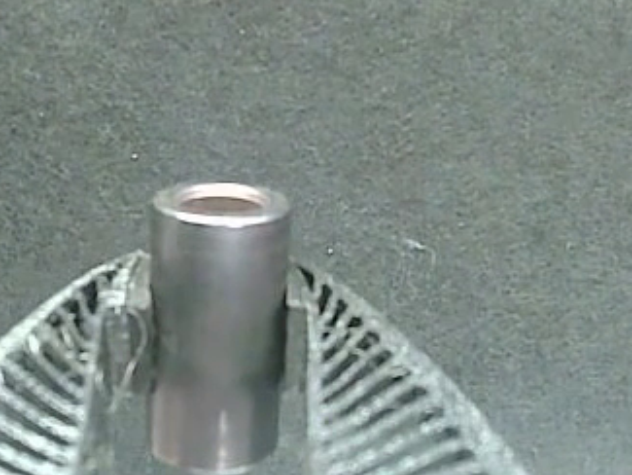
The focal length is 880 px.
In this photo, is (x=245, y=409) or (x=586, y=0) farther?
(x=586, y=0)

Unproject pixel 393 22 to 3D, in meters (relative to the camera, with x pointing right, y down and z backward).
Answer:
(0.021, -0.057, -0.233)

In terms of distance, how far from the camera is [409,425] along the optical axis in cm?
9.9

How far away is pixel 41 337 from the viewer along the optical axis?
107 millimetres

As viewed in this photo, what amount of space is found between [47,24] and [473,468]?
18.7 centimetres

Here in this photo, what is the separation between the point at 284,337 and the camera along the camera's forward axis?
0.124 metres

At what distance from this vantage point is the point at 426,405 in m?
0.102

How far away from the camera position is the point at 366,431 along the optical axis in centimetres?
9.8

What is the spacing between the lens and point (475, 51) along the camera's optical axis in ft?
0.759

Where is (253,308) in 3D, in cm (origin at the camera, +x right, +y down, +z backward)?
(-0.8, 0.9, -11.7)

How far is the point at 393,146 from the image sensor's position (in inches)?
9.00

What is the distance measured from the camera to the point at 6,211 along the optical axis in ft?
0.752

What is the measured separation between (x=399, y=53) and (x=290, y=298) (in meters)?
0.125

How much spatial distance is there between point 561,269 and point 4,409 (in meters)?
0.158

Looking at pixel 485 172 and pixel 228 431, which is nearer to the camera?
pixel 228 431

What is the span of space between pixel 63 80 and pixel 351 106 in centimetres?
7.9

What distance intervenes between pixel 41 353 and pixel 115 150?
133mm

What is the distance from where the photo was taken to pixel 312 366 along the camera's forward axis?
0.357 ft

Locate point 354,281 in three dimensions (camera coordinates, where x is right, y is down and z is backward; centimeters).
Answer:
(1.0, 1.1, -22.4)

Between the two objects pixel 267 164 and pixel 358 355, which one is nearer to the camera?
pixel 358 355

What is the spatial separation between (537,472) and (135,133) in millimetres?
128
